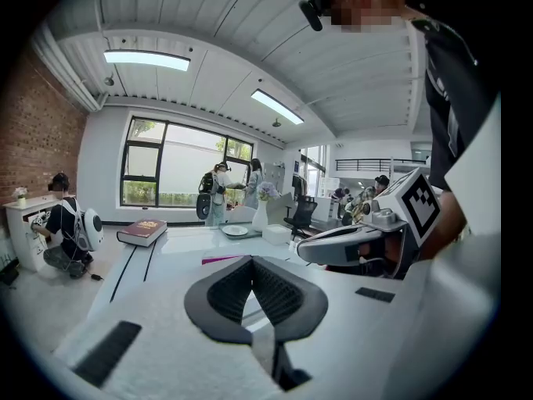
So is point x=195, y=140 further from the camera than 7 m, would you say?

no

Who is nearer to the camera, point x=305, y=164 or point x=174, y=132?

point x=174, y=132

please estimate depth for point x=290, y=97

approx. 1.59 m

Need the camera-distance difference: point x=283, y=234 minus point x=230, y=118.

approx. -2.24 m

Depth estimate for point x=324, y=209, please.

approx. 3.42 m

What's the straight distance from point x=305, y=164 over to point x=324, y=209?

approx. 2.60 m

